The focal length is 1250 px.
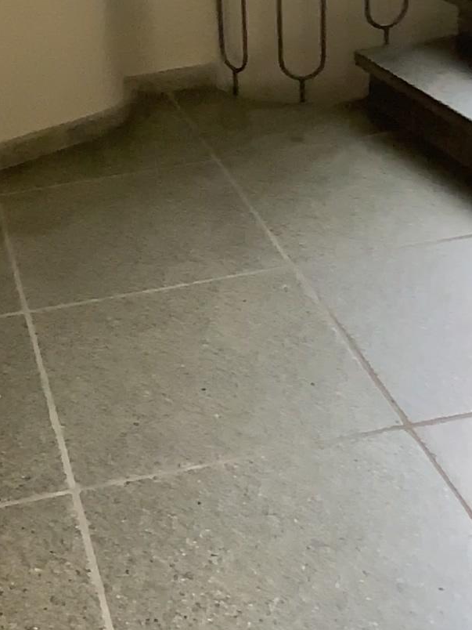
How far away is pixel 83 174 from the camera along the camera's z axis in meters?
3.71

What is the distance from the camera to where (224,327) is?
9.46 ft

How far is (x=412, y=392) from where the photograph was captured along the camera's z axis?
103 inches

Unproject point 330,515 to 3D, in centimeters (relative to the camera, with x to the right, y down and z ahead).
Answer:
(17, 36, 229)

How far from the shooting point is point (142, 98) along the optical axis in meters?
4.21

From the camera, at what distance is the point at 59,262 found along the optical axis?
321 centimetres

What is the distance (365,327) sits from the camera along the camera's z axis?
286cm

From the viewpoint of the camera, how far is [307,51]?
14.3 feet

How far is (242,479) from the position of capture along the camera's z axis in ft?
7.86

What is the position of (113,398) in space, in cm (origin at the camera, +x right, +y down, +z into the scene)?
(-26, 18, 265)

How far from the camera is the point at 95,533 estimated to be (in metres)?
2.28
